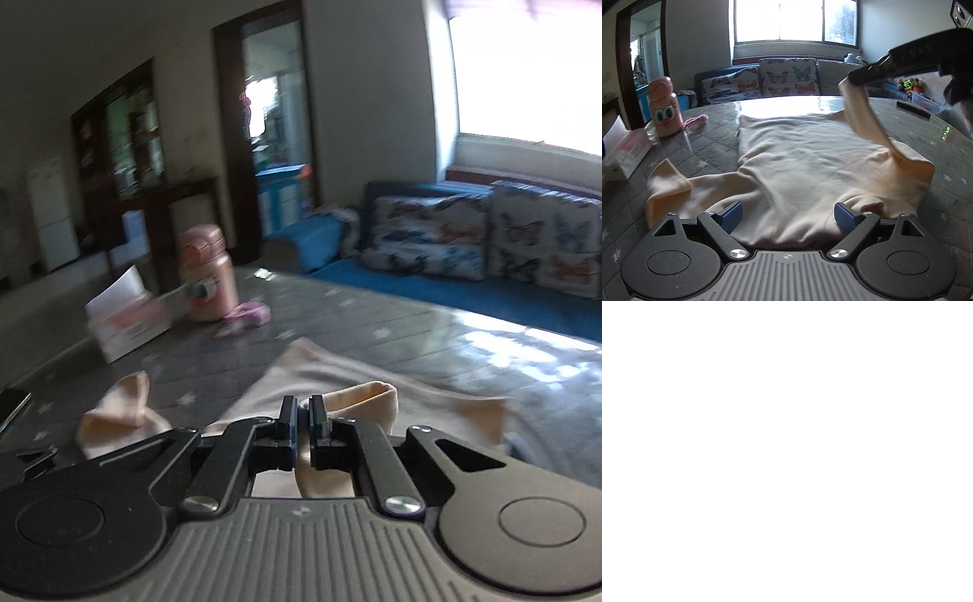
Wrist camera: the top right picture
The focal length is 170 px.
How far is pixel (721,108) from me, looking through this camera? 52.3 cm
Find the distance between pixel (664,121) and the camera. 33.9 cm
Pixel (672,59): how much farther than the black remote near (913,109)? 84.8 cm
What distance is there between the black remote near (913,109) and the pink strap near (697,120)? 78.6 cm
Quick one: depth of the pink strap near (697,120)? 39.6 cm
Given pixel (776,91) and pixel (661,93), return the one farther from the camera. Pixel (776,91)
